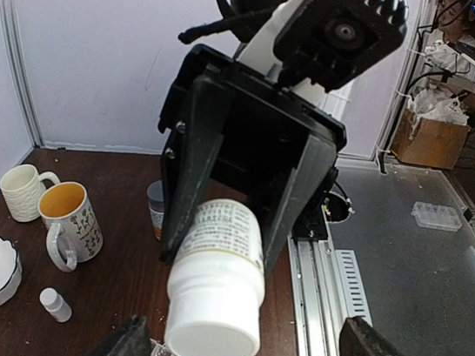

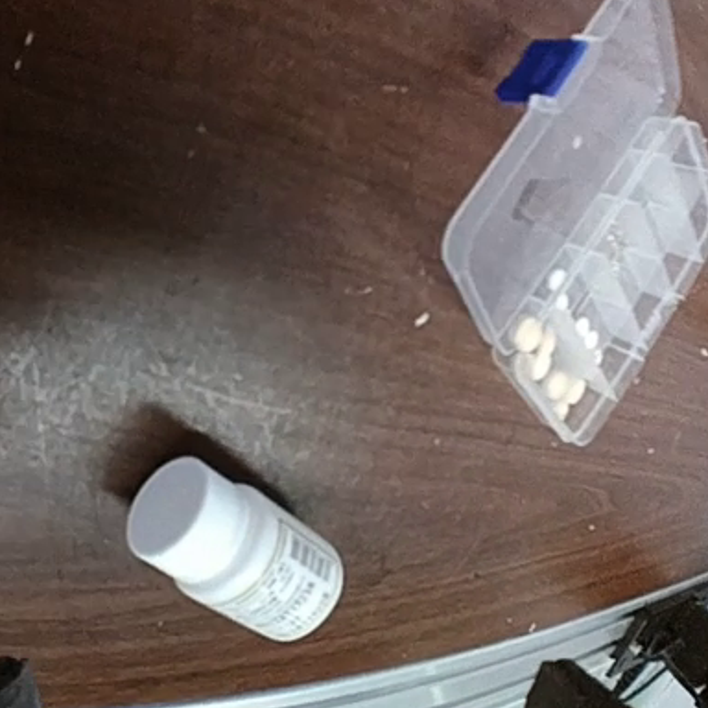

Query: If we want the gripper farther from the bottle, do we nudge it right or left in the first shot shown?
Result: Right.
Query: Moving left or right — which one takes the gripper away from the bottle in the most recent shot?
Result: Right.
